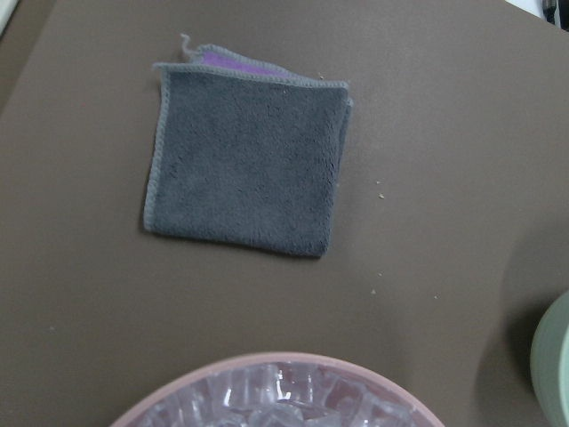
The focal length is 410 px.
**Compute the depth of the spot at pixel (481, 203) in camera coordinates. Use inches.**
I'd say 12.2 inches.

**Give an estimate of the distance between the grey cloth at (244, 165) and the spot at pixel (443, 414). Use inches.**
~8.7 inches

